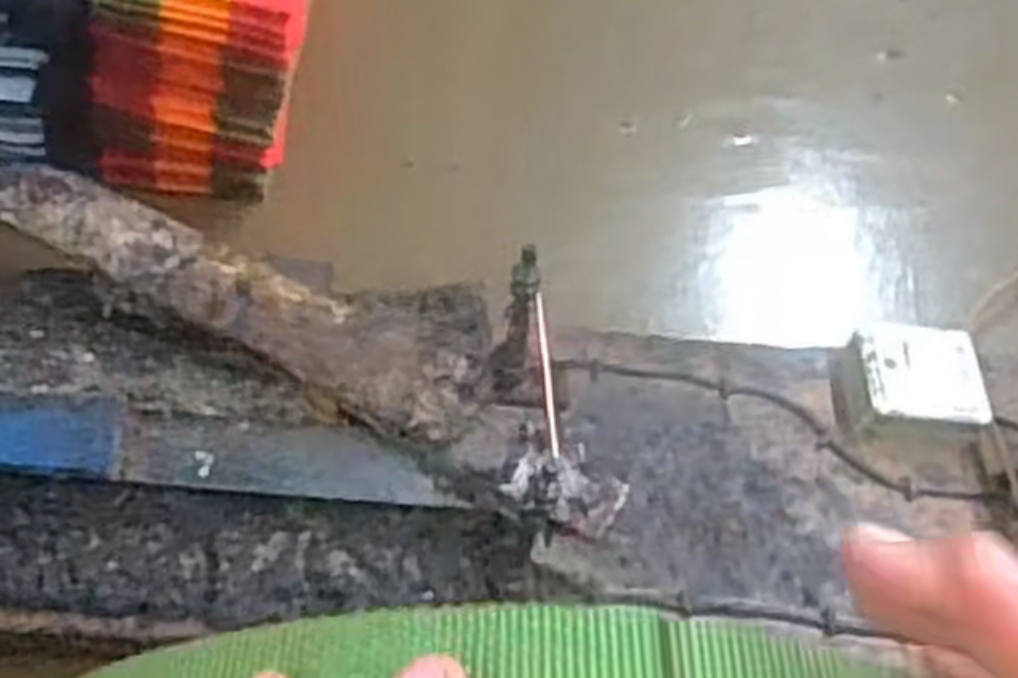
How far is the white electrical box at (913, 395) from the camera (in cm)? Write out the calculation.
Opposite edges: (831, 388), (987, 388)
Actual span ≈ 6.2 cm
Span in the image = 987 − 831 = 156 px
Focal length ≈ 1200 px
Depth = focal length × actual span ÷ span in the image = 1200 × 6.2 ÷ 156 = 47.7 cm
